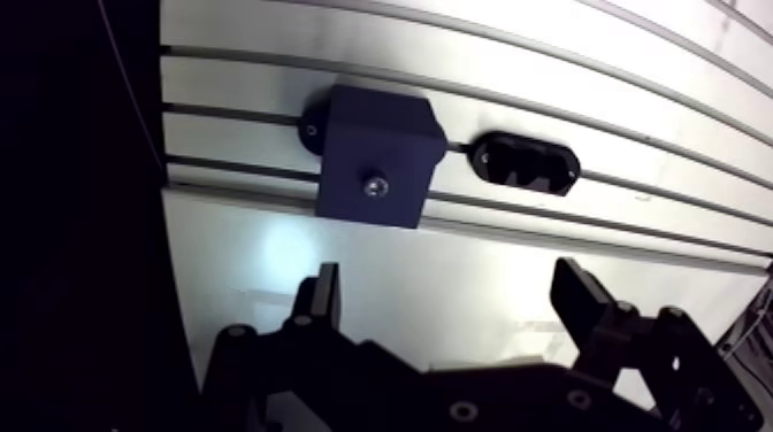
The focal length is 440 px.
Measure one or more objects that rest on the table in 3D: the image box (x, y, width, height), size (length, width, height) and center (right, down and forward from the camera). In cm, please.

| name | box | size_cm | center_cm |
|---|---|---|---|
| dark blue box | [316, 85, 131, 142] | [7.9, 7.6, 7.2] | [-0.7, -4.6, 31.7] |

